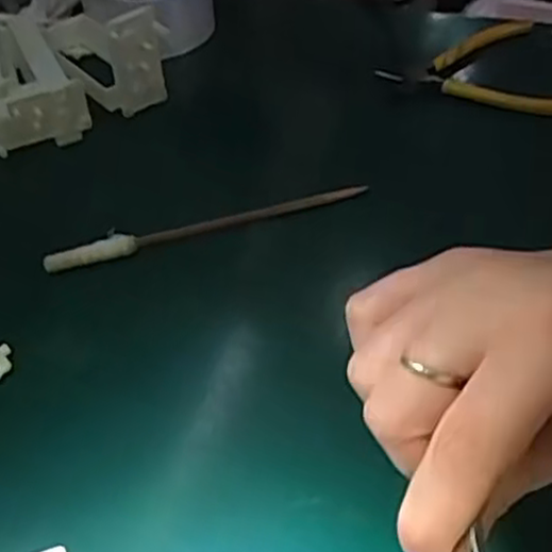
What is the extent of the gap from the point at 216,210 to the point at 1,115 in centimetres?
39.0

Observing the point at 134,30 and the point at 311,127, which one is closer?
the point at 134,30

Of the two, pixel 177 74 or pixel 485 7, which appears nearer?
pixel 177 74

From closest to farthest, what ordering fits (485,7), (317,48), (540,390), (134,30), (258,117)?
(540,390) < (134,30) < (317,48) < (258,117) < (485,7)

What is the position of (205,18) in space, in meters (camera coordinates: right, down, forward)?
(-0.060, -0.219, 0.682)

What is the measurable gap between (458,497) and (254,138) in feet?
2.22

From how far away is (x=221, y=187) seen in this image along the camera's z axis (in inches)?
35.00

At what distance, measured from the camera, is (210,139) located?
2.799ft

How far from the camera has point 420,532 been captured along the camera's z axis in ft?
0.71

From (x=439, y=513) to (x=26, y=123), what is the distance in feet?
1.46

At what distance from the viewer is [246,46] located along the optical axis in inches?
30.10

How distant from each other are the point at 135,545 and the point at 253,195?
1.900ft

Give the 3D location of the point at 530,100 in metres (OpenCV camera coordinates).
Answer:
(0.180, -0.124, 0.577)

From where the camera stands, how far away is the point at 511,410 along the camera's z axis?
0.688 feet

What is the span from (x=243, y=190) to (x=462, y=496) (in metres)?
0.71

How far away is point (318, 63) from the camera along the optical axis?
2.530ft

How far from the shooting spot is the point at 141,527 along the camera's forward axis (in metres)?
0.37

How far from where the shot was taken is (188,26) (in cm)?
67.1

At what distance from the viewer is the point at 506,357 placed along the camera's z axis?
0.21 metres

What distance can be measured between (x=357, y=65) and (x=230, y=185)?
20.3 centimetres

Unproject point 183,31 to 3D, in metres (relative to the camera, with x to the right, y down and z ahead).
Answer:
(-0.078, -0.206, 0.672)

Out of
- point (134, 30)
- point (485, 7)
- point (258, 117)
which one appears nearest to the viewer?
point (134, 30)

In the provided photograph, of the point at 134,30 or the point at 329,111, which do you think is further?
the point at 329,111
